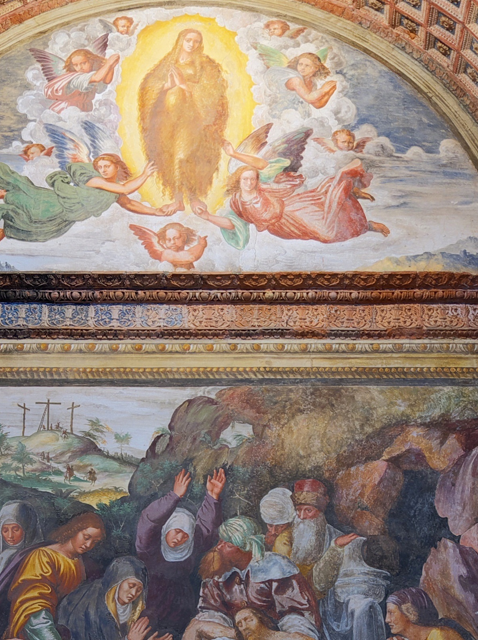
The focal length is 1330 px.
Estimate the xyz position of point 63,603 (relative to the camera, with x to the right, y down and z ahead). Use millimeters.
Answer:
(-1464, 2357, 10882)

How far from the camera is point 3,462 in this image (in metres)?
11.4

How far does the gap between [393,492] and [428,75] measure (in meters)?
4.25

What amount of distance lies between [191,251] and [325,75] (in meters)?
2.27

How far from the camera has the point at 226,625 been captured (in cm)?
1090

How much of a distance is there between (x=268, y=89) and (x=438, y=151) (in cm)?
173

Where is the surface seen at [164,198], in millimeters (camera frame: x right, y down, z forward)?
(-701, -1118, 12613)

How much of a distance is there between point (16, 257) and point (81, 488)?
2.33 m

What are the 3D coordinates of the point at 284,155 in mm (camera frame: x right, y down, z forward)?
(418, -1525, 12840)

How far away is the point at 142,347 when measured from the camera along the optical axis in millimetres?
11887

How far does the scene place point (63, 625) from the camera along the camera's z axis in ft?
35.4

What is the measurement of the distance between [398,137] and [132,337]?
3283mm

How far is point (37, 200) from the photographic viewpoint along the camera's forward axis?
12525 millimetres

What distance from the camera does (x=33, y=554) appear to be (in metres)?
11.0

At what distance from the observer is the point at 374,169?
12859mm

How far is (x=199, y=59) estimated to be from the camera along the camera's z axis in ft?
43.2

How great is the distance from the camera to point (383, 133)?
513 inches

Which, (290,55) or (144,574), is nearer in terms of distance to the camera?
(144,574)

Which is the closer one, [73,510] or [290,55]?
[73,510]

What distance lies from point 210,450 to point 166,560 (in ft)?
3.48
